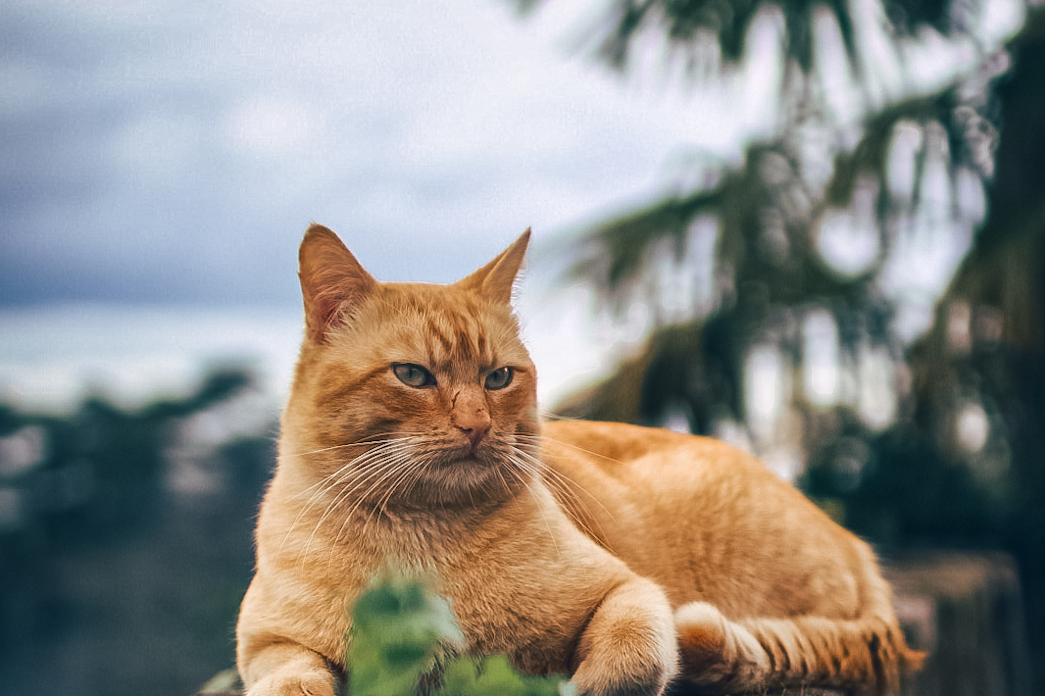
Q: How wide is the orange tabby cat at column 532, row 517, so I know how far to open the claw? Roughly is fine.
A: 22 cm.
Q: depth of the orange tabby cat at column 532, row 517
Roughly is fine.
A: 77 cm.
